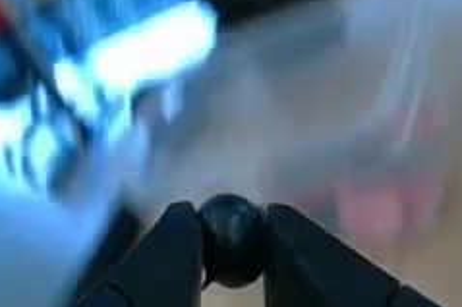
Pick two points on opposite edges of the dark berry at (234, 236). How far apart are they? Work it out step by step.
True span ≈ 1.6 cm
Edges: (229, 193), (240, 287)
Span in pixels = sqrt((240 - 229)^2 + (287 - 193)^2) = 95 px
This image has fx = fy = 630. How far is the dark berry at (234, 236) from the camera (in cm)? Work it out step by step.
Depth = focal length * true span / span in pixels = 630 * 1.6 / 95 = 10.6 cm
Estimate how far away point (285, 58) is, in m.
0.391
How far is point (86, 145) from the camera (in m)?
3.066
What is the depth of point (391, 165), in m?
0.267
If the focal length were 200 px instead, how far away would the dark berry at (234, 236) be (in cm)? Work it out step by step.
Depth = focal length * true span / span in pixels = 200 * 1.6 / 95 = 3.4 cm
